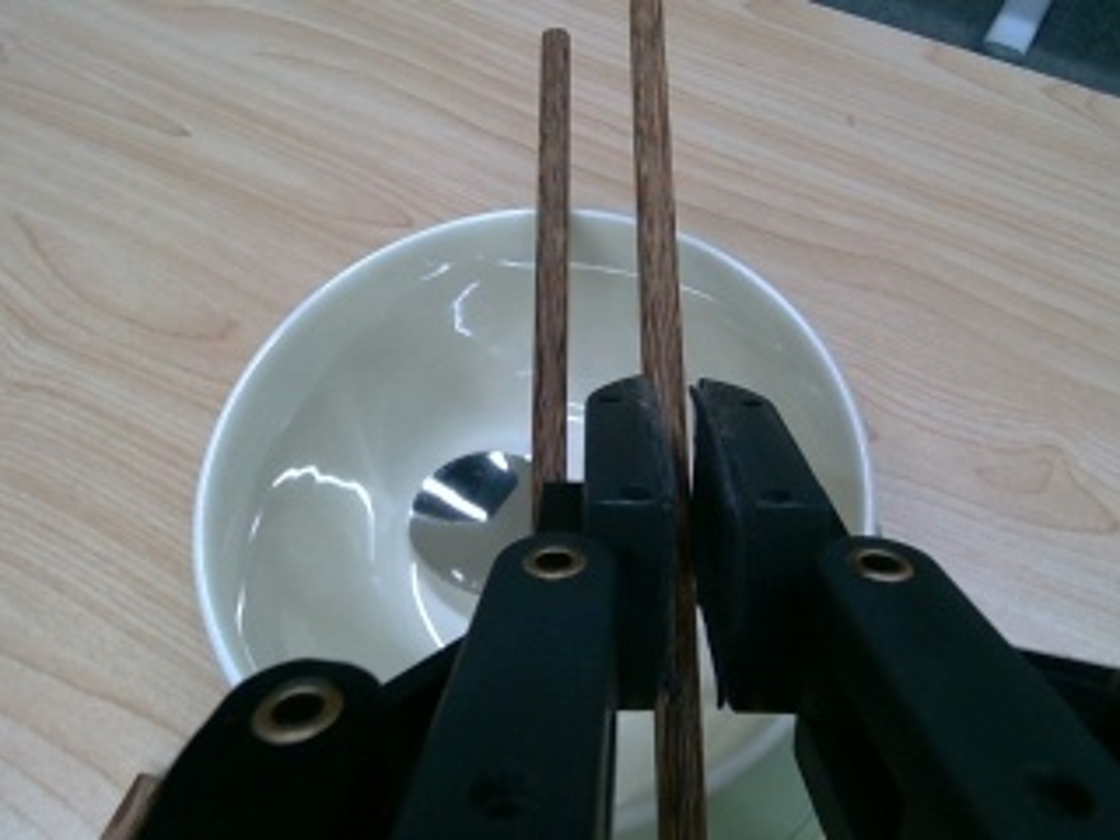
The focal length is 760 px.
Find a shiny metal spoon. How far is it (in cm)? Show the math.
Location: (470, 505)
Edge pixels: (427, 566), (518, 455)
Span in pixels = √((518 - 427)² + (566 - 455)²) = 144 px
Actual span ≈ 3.5 cm
Depth = focal length · actual span / span in pixels = 760 · 3.5 / 144 = 18.5 cm
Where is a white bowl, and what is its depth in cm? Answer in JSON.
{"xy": [383, 390], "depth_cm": 17.5}
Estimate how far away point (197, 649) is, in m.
0.190
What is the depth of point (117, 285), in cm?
24.4
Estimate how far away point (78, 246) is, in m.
0.252
